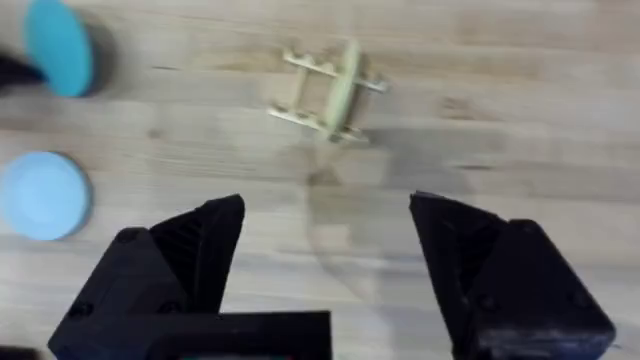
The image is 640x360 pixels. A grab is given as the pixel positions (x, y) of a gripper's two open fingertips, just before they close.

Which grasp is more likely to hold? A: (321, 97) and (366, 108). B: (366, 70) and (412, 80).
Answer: A

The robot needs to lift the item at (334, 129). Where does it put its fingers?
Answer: [[332, 88], [362, 96]]

